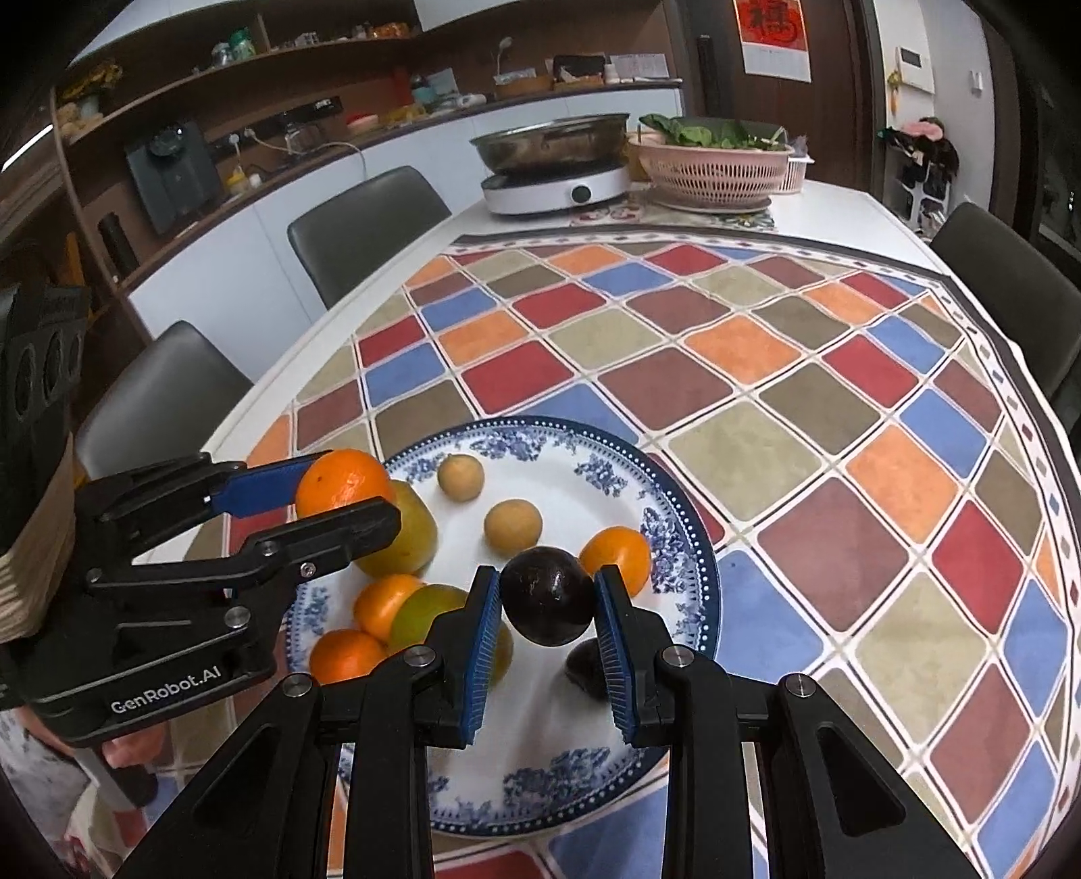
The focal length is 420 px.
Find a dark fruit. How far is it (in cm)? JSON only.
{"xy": [546, 590], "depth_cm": 10.7}
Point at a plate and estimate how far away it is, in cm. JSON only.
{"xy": [549, 755], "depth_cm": 13.3}
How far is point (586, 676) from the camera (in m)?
0.139
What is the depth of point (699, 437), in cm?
22.9
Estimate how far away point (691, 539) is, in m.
0.175
